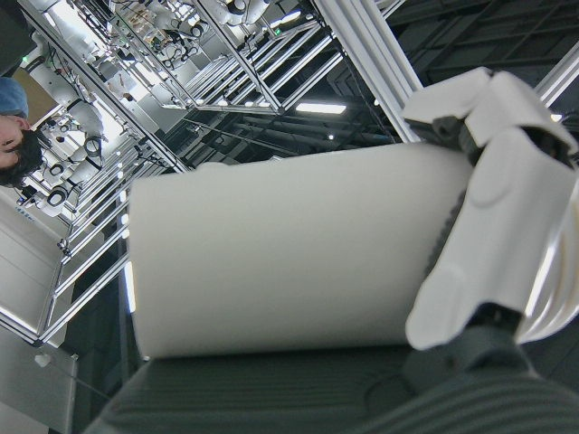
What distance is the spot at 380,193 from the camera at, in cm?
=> 12.4 cm or so.
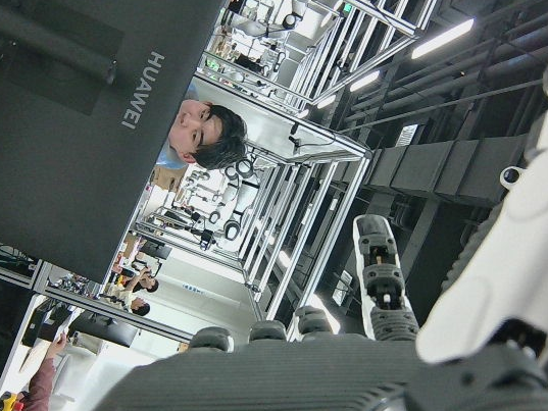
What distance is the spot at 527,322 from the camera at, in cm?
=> 10.4 cm or so.
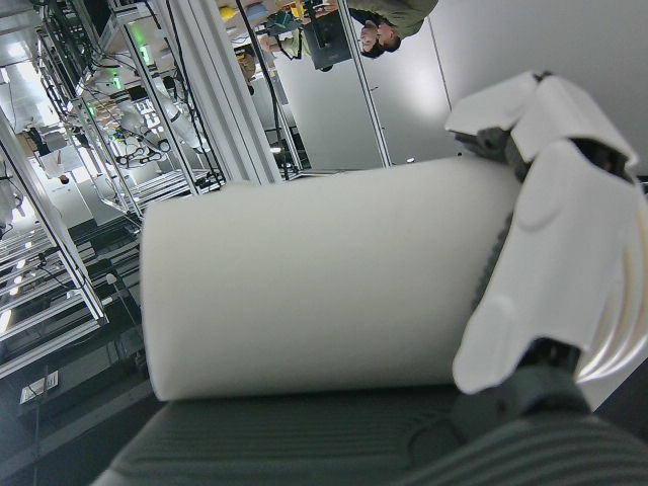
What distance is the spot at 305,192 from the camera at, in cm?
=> 13.9 cm or so.
